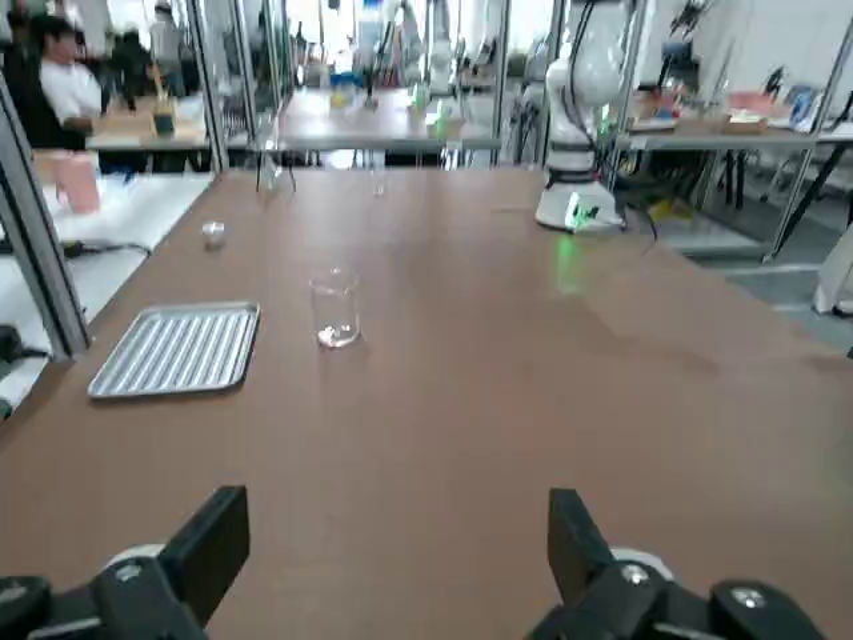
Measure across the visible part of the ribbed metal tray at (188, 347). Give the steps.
Real size ≈ 20.3 cm
Opposite edges: (111, 354), (250, 344)
Size in pixels = √((250 − 111)² + (354 − 344)²) = 139 px
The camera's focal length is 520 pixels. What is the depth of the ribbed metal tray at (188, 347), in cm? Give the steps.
Distance from the camera = focal length × real size ÷ size in pixels = 520 × 20.3 ÷ 139 = 75.9 cm
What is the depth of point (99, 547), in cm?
48.6
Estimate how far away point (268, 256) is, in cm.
112.2
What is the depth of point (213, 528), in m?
0.119
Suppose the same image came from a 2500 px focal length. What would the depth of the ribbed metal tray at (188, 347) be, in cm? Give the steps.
Distance from the camera = focal length × real size ÷ size in pixels = 2500 × 20.3 ÷ 139 = 365.1 cm
